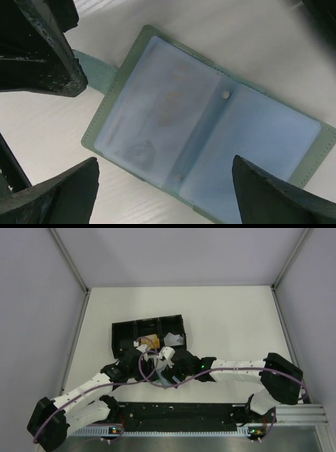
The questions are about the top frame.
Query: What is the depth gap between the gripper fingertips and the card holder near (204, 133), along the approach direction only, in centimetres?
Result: 3.4 centimetres.
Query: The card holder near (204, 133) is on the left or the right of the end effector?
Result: right
